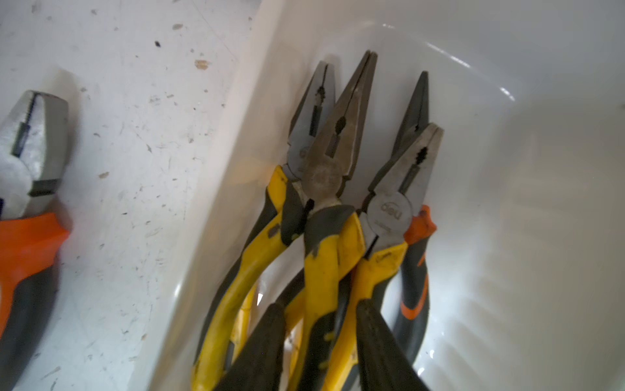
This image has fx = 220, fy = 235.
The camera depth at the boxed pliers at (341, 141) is 10.8 cm.
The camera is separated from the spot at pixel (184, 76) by 11.9 cm.
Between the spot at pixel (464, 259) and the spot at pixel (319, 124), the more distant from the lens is the spot at pixel (464, 259).
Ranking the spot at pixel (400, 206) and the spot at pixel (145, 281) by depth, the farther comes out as the spot at pixel (145, 281).
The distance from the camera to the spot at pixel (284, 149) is 12.2 cm.
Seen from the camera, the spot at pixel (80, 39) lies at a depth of 11.3 cm.
